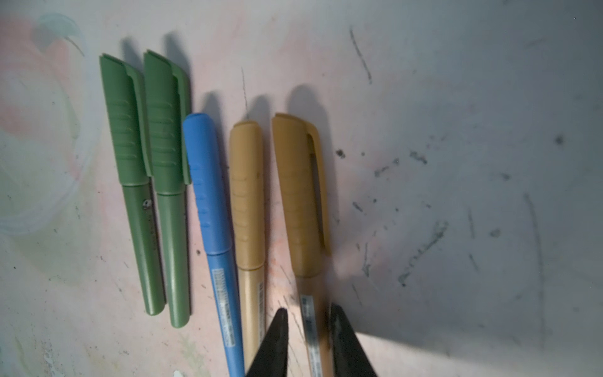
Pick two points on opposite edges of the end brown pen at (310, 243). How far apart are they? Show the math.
Real span ~ 1.8 cm
Endpoints: (288, 247), (329, 241)
Span in pixels = sqrt((329 - 288)**2 + (247 - 241)**2) = 41 px
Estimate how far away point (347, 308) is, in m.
0.094
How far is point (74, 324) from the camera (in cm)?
20.4
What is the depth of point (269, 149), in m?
0.092
